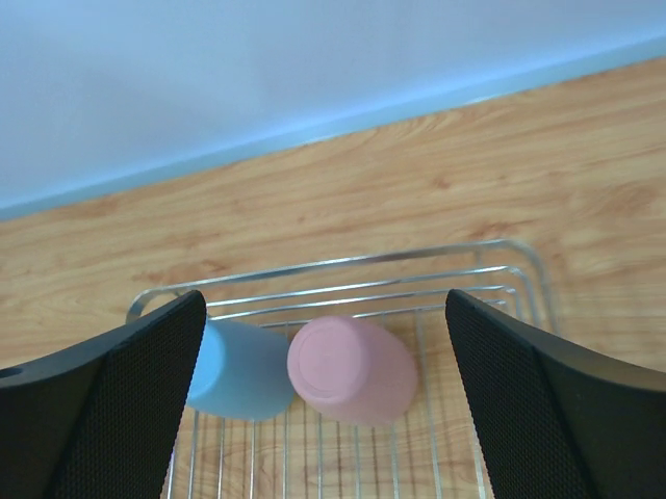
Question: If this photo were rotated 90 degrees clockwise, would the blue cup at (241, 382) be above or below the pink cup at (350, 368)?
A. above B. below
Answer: A. above

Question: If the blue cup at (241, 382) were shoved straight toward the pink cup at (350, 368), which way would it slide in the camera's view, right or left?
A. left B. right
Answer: B. right

